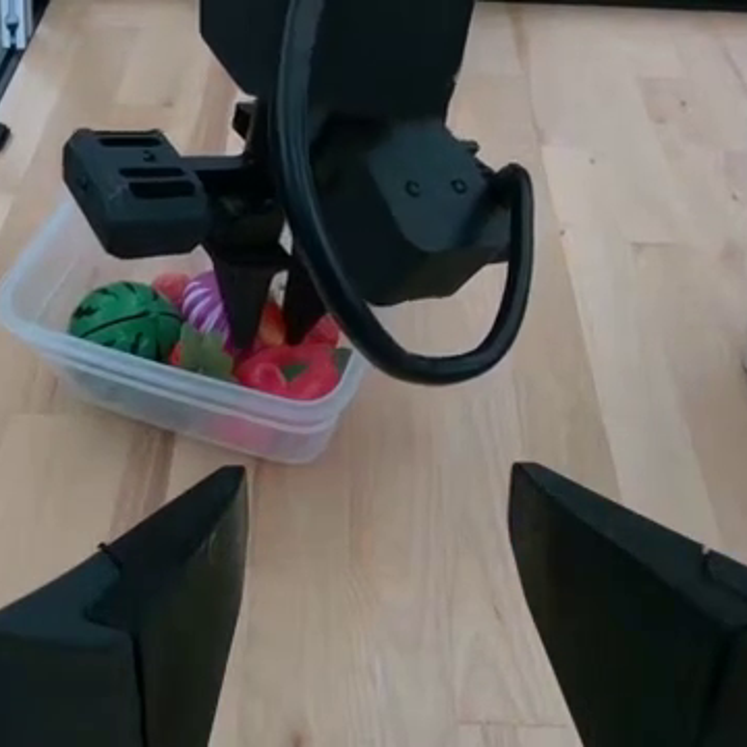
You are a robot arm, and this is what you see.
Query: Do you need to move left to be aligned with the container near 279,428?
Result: Yes.
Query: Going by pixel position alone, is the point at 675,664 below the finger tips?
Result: Yes.
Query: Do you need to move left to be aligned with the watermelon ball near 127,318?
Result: Yes.
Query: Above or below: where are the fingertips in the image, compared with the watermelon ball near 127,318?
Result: The fingertips appear below the watermelon ball near 127,318 in the image.
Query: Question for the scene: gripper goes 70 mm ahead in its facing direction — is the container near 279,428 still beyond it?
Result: Yes.
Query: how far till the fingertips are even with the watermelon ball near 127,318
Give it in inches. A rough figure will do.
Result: Around 9 in to go.
